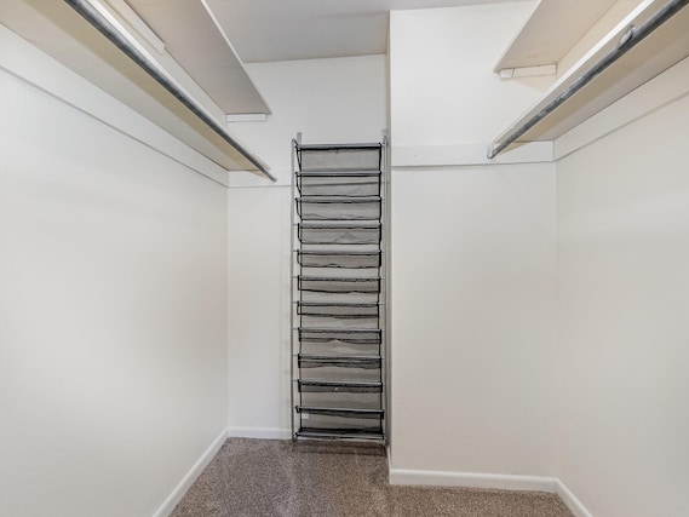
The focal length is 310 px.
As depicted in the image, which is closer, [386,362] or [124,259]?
[124,259]

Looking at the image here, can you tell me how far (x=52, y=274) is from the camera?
1.01 meters

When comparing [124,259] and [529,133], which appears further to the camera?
[529,133]

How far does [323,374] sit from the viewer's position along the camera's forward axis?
2.20 m

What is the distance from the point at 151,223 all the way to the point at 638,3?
92.5 inches

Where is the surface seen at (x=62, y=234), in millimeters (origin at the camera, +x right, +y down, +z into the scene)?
(-949, -81, 1042)

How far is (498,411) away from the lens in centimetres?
177

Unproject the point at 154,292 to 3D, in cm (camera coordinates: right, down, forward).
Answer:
(-91, 16, 148)

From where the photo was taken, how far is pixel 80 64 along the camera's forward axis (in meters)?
1.05

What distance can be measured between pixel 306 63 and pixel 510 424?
272 centimetres

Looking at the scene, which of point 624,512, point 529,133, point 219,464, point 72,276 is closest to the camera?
point 72,276

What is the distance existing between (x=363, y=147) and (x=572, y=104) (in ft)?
3.81

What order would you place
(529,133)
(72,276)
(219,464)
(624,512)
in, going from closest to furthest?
(72,276), (624,512), (529,133), (219,464)

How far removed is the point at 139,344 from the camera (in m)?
1.39

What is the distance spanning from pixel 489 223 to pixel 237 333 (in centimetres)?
186

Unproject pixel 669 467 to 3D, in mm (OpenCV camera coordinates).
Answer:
(1159, 748, 1088)

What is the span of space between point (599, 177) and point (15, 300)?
7.44 feet

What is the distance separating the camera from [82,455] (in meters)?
1.11

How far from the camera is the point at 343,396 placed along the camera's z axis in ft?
7.08

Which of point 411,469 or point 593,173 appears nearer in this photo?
point 593,173

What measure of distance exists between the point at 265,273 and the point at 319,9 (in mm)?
1661

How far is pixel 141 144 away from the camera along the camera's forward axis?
1.40m

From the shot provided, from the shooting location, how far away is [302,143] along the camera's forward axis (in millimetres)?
2251
